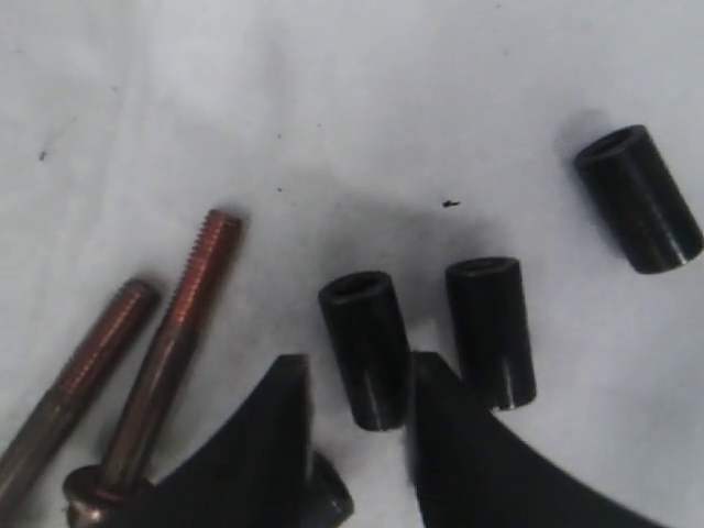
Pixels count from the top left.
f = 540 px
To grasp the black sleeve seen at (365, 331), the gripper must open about 1.7 centimeters.
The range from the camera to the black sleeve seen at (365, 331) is 12.4 centimeters.
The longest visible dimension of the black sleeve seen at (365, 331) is 3.8 centimeters.
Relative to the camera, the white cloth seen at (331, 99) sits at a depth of 13.7 centimeters.
